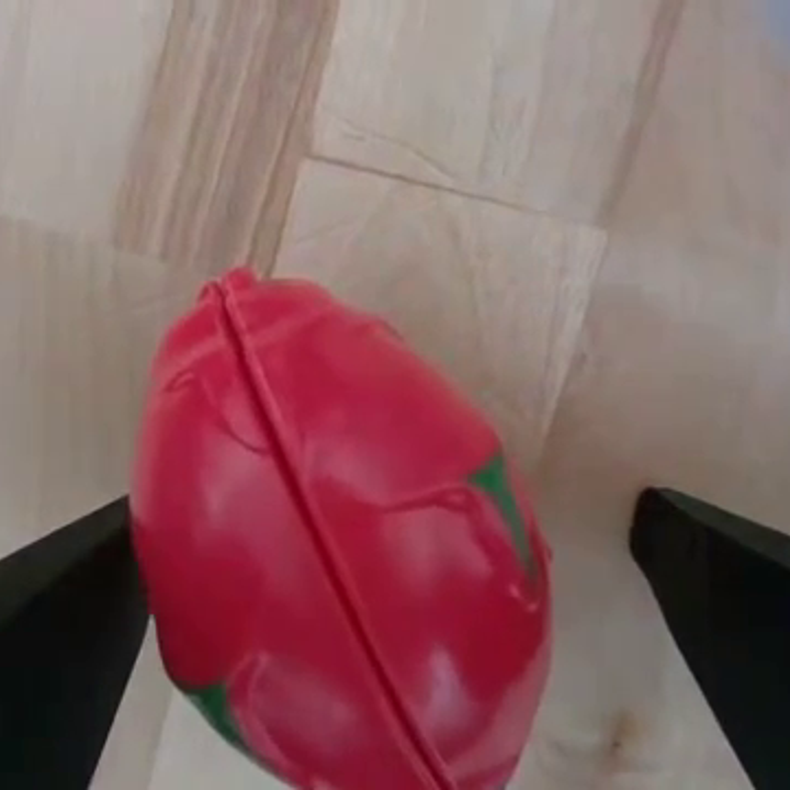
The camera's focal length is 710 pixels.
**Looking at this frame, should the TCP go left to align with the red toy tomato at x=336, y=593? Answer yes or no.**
yes

